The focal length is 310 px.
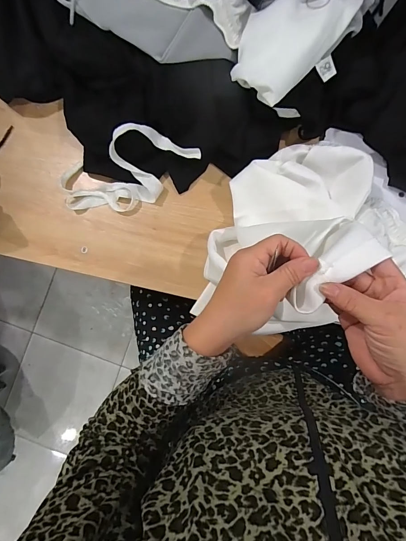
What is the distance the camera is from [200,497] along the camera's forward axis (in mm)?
213

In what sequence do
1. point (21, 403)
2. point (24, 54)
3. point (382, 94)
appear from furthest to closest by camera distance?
point (21, 403) → point (24, 54) → point (382, 94)

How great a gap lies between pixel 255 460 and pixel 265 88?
402mm

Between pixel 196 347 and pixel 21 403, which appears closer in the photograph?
pixel 196 347

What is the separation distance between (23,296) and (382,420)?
1282 millimetres

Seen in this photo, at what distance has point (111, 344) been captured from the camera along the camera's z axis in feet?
3.979

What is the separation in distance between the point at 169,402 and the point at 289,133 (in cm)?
44.1

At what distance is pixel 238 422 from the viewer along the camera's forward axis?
0.281m

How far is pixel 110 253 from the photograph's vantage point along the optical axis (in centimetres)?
51.2

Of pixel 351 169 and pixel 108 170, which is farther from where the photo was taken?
pixel 108 170

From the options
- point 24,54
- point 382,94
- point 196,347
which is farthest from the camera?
point 24,54

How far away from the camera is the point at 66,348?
48.22 inches

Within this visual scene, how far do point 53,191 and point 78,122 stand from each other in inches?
4.89

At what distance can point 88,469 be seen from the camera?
0.882 ft

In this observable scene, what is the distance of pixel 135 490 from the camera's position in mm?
260

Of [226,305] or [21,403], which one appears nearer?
[226,305]

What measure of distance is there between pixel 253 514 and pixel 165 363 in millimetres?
135

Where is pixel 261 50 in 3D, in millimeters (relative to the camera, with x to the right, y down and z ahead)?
(74, -275, 379)

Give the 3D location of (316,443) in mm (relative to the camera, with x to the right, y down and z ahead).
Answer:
(91, 139, 249)

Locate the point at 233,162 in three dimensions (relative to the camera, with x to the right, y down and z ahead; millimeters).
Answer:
(49, -175, 492)

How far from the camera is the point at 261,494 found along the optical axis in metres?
0.220

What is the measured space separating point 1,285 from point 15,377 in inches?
14.57

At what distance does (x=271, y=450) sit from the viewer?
0.249 meters
